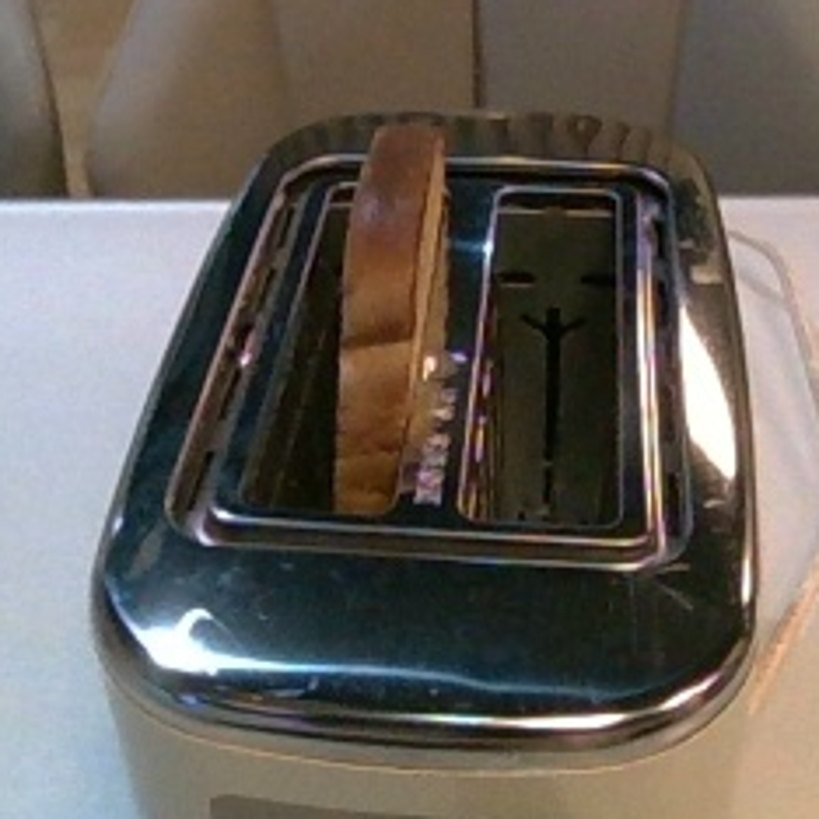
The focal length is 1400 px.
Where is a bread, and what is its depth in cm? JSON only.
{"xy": [397, 253], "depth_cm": 35.5}
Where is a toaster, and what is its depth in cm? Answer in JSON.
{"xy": [428, 733], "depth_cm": 27.7}
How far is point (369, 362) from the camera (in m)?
0.34
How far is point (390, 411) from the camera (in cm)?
34.2
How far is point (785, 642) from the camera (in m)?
0.51
